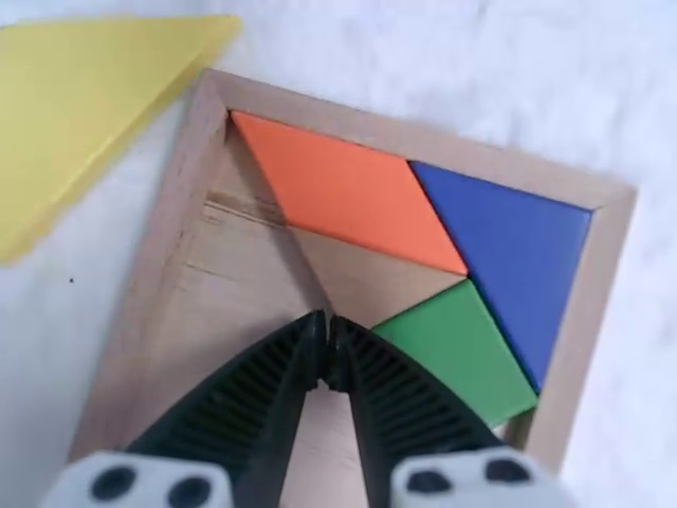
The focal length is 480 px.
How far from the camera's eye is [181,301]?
13.5 centimetres

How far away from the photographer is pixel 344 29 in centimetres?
13.8

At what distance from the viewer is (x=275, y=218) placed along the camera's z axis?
0.134 meters

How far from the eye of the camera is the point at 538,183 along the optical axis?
0.406 ft

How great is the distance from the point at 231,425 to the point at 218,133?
0.079m

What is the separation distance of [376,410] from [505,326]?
0.049 m

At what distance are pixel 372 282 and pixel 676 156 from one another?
0.089 metres

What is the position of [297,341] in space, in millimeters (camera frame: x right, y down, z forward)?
(-8, 22, 114)

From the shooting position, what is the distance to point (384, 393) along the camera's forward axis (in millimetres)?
93

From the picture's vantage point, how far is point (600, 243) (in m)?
0.122

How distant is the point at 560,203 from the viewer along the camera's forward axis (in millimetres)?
123

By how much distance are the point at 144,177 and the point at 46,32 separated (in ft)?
0.173

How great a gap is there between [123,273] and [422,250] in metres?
0.085

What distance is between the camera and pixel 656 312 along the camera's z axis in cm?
12.9

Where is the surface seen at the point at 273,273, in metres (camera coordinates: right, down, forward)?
(-0.016, 0.007, 0.133)

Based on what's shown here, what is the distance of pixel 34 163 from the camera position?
0.444ft

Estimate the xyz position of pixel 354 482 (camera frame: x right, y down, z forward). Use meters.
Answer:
(0.006, 0.063, 0.130)

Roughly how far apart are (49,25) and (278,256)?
0.097m
